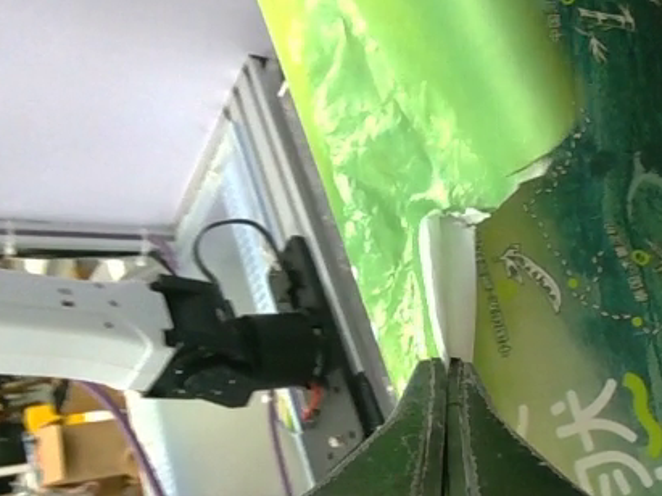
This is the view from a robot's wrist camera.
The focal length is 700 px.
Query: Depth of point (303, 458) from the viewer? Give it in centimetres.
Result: 62.2 centimetres
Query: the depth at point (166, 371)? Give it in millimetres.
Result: 503 millimetres
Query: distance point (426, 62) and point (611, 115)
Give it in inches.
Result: 3.3 inches
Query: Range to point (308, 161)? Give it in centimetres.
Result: 62.8 centimetres
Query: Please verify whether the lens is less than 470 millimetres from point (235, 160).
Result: no
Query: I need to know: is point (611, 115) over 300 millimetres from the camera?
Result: no
